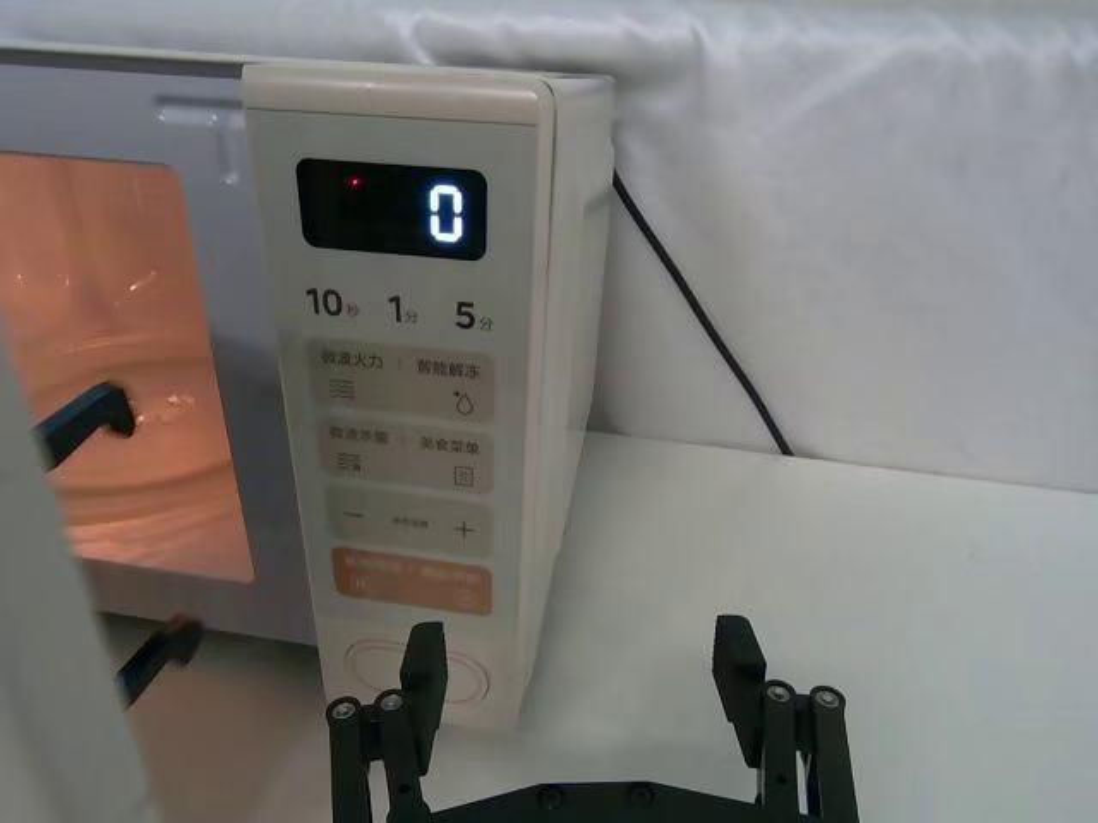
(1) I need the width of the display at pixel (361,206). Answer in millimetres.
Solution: It's about 24 mm across.
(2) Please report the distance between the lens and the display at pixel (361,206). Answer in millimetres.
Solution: It's 183 mm away.
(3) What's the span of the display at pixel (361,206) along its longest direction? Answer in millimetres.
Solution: Probably 52 mm.
